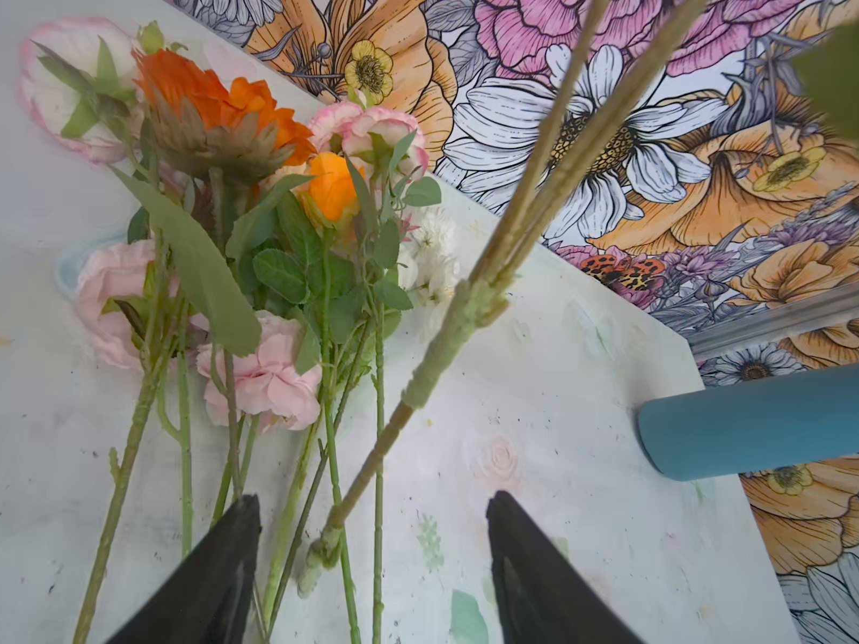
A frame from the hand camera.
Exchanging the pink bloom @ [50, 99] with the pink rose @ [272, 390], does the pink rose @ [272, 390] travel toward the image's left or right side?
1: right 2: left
2
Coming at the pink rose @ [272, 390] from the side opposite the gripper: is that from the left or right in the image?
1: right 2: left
2
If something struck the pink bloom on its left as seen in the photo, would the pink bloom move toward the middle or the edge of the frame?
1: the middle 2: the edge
1
